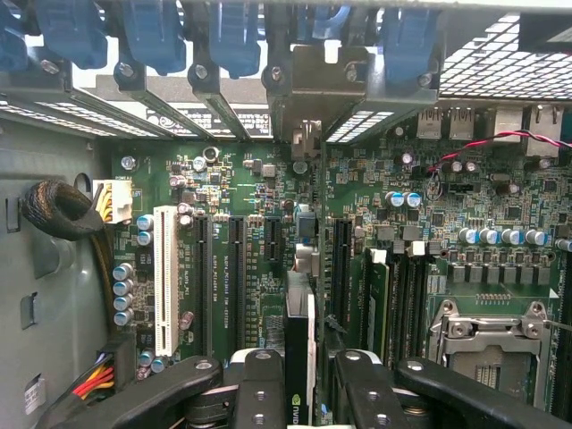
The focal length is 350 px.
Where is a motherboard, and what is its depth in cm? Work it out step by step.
Location: (443, 270)
Edges: (115, 237), (566, 271)
Span in the image = sqrt((566 - 115)^2 + (271 - 237)^2) = 452 px
Physical span ≈ 27.4 cm
Depth = focal length * physical span / span in the image = 350 * 27.4 / 452 = 21.2 cm
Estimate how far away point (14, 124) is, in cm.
14.0
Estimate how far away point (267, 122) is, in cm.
20.4
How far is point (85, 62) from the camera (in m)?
0.089
